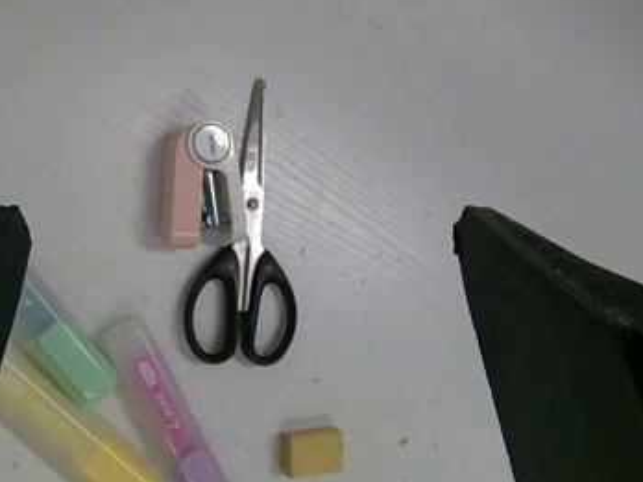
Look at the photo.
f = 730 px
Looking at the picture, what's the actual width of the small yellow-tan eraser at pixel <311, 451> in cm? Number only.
2.4
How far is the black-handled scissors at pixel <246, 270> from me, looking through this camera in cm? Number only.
39.4
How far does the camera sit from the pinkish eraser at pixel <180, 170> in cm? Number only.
36.5
